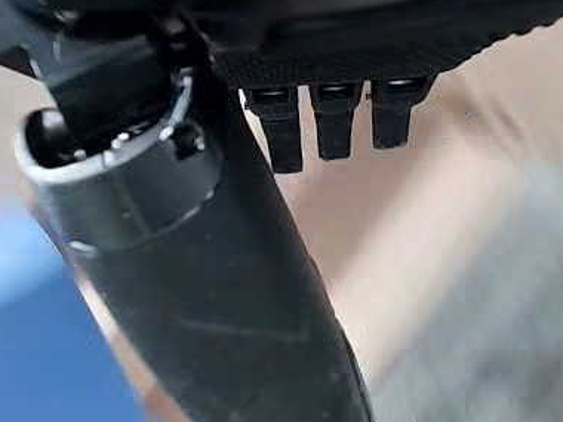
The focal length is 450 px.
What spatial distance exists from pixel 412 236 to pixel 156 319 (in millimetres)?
658

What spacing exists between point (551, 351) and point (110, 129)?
655 millimetres

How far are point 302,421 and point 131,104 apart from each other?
7.3cm

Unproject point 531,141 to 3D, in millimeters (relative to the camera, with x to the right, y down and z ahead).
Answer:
(330, -93, 601)

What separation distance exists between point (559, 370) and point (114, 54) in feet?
2.16

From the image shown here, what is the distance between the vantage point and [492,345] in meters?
0.62

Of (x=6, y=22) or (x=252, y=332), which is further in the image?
(x=252, y=332)

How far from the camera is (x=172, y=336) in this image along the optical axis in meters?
0.08

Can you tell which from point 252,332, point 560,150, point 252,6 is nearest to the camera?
point 252,6

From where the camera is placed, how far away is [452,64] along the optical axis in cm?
7.3

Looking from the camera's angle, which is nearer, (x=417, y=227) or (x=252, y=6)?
(x=252, y=6)

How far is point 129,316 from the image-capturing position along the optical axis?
7.2 centimetres

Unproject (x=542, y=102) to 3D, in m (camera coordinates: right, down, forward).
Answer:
(0.294, -0.122, 0.511)

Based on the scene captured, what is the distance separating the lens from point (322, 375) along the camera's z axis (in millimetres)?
93

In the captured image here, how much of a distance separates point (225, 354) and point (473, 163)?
66.2 centimetres

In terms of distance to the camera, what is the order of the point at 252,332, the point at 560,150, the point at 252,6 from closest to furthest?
the point at 252,6, the point at 252,332, the point at 560,150

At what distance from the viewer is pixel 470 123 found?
0.65 meters

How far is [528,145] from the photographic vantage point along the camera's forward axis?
61.8 centimetres

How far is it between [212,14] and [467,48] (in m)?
0.04

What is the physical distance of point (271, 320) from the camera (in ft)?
0.27

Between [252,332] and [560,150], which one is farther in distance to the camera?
[560,150]

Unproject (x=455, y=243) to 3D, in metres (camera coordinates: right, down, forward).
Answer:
(0.253, 0.047, 0.663)

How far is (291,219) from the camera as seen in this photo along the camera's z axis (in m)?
0.09
